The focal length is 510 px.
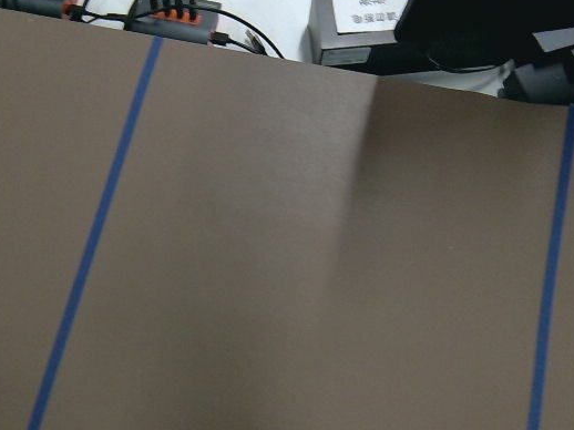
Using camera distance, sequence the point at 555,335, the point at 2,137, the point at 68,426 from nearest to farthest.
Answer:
the point at 68,426, the point at 555,335, the point at 2,137

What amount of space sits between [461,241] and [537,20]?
20.6 centimetres

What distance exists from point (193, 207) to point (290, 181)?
9.2 cm

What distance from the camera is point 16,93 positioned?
0.483 metres

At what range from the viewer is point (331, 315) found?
0.437 metres

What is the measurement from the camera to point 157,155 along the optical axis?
470mm

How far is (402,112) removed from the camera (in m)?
0.492

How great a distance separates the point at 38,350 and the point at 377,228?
31.0 cm

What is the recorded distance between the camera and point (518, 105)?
1.634 ft

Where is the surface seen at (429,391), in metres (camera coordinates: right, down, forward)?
(0.118, 0.147, 0.423)

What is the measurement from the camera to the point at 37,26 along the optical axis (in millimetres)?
503

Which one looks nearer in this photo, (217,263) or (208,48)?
(217,263)

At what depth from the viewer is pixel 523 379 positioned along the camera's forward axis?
42.9 centimetres

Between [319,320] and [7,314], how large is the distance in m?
0.268

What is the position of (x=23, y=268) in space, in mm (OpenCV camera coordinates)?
(-230, 47, 438)

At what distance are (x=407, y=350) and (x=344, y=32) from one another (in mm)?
331

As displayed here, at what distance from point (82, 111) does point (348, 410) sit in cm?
36.1

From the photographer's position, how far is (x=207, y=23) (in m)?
0.561

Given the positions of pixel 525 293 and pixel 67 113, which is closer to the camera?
pixel 525 293

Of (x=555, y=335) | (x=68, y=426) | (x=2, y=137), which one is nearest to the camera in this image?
(x=68, y=426)

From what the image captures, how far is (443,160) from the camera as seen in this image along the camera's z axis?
0.480 m

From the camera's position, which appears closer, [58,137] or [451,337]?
[451,337]

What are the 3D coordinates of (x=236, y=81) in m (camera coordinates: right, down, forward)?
(-0.049, -0.128, 0.494)
